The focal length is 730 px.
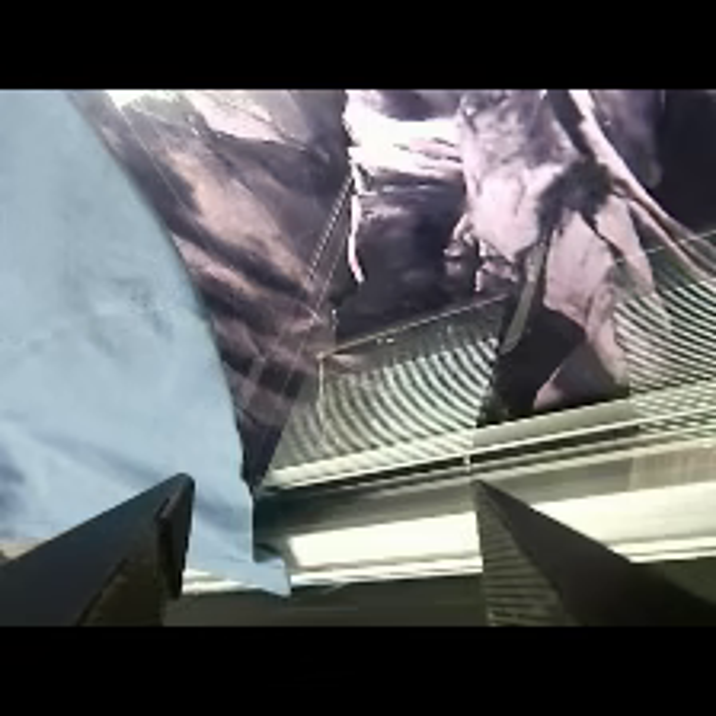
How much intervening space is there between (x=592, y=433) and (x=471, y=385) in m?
0.05

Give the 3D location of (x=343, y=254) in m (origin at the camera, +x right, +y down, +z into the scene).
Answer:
(0.010, -0.045, 0.231)

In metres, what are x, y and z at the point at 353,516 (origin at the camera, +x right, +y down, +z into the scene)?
(0.020, 0.055, 0.343)

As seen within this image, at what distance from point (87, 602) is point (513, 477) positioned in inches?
7.92

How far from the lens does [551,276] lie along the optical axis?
21.8cm

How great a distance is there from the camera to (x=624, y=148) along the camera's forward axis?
0.605ft

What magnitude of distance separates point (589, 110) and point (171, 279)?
143mm

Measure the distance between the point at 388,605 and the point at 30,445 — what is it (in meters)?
0.20

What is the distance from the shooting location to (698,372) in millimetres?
232

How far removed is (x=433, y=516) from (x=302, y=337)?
0.12 meters

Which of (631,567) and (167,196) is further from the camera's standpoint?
(167,196)

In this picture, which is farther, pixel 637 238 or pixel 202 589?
pixel 202 589

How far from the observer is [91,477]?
14.79 inches

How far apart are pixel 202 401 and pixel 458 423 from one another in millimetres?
105

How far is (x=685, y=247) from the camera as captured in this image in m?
0.20

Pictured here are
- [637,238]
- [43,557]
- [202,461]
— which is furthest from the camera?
[202,461]

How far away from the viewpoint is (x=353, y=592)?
37.9 cm

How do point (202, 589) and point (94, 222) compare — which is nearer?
point (94, 222)

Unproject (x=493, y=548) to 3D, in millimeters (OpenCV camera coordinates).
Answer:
(44, 36, 176)

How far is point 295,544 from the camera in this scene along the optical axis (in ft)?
1.22

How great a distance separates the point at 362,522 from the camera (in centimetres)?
34.4

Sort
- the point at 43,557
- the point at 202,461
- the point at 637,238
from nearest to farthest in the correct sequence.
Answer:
the point at 43,557, the point at 637,238, the point at 202,461

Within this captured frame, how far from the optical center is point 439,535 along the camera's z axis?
0.34 meters
